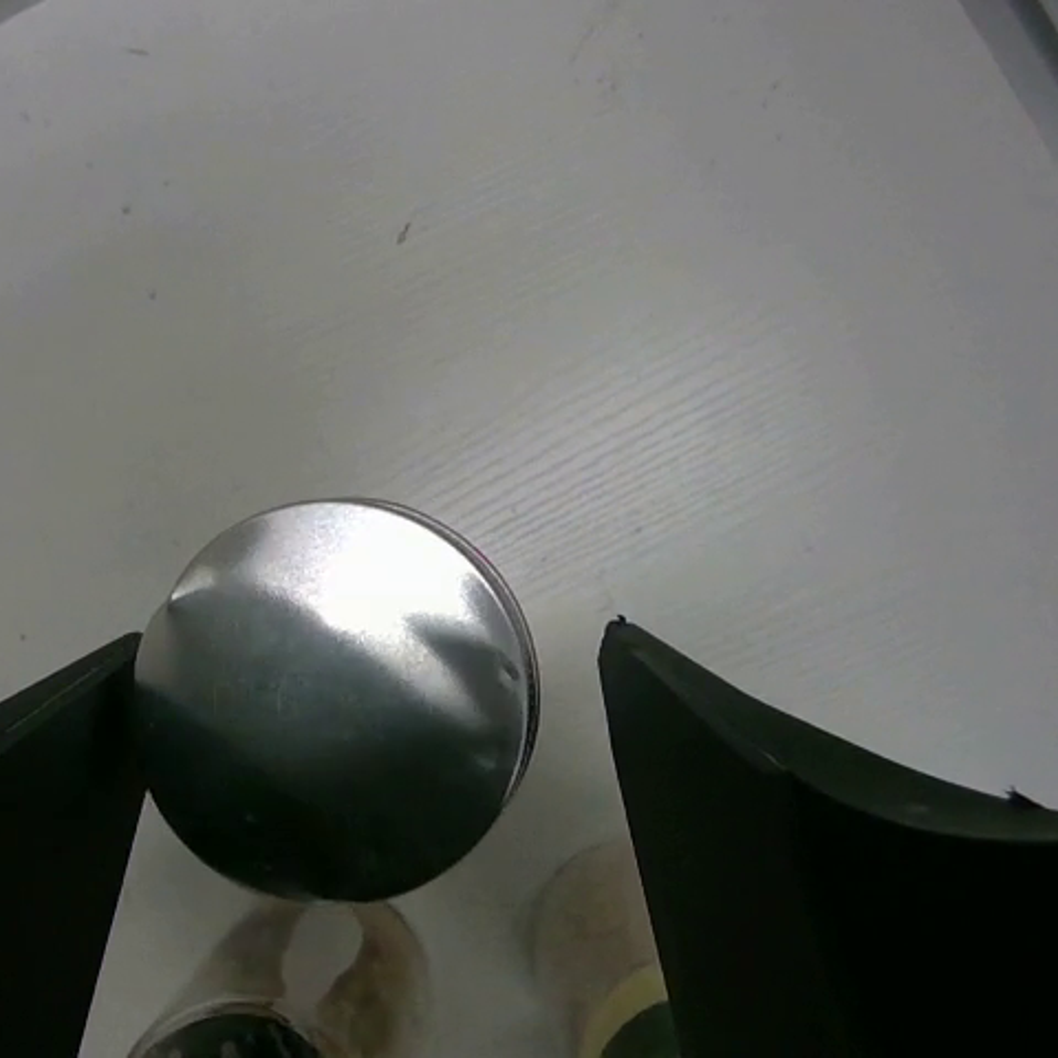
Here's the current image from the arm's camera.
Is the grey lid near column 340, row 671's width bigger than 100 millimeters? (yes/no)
No

